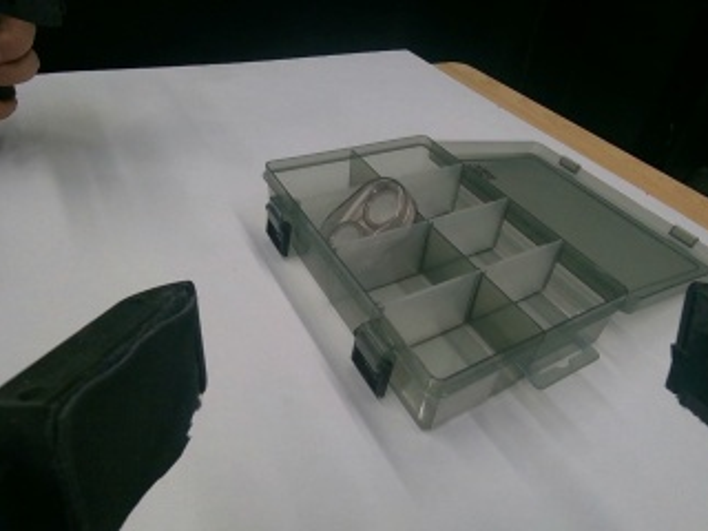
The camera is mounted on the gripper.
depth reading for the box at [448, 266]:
28 centimetres.
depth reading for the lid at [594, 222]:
36 centimetres.
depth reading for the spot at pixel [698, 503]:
20 centimetres.
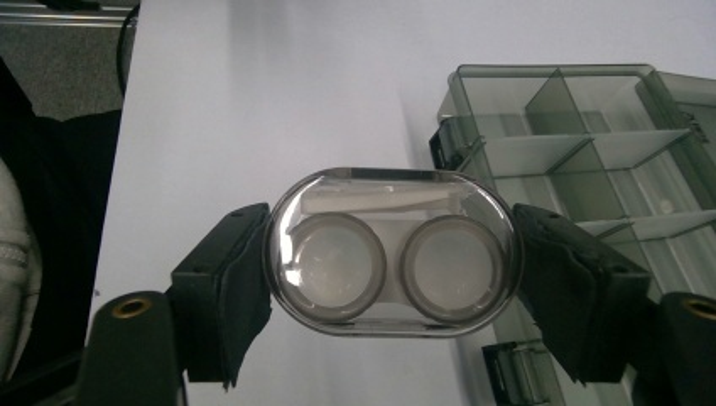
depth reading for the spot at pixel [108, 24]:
101 centimetres.
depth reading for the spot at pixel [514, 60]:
27 centimetres.
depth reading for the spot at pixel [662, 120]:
22 centimetres.
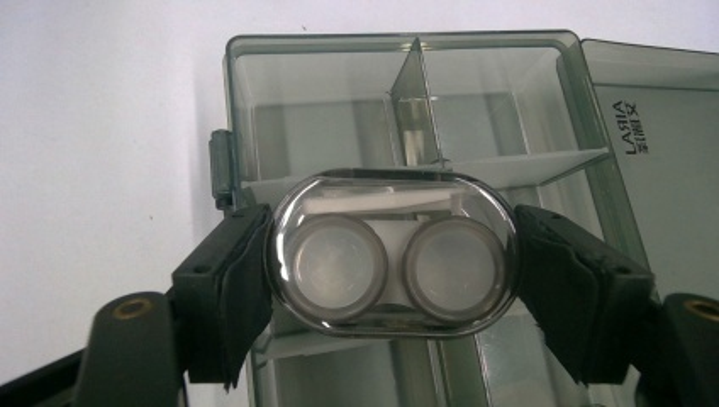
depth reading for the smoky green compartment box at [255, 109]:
16 centimetres.
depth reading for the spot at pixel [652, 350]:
6 centimetres.
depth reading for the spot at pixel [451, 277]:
8 centimetres.
